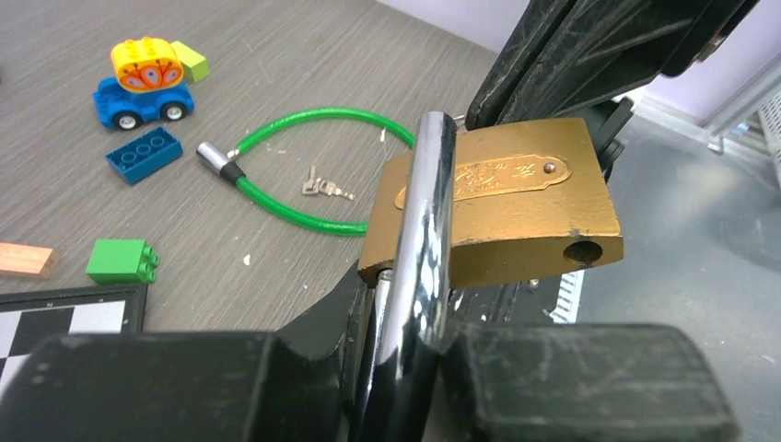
> The brass padlock within 10 centimeters of the fingers' ends?
Yes.
